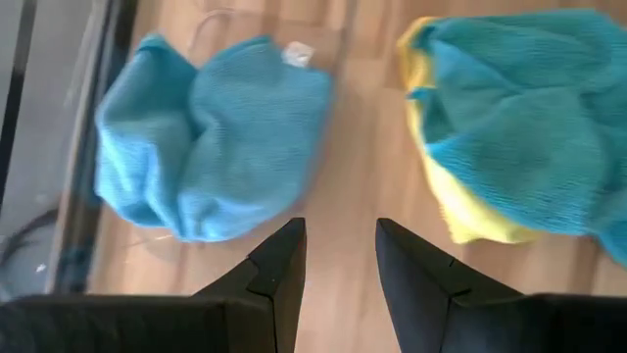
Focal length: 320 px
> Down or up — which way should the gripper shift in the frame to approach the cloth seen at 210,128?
Up.
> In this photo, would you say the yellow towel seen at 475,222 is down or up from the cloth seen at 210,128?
Down.
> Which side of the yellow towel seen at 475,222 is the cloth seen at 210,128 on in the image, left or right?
Left.
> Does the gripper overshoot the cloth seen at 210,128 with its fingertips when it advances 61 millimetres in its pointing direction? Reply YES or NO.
NO.
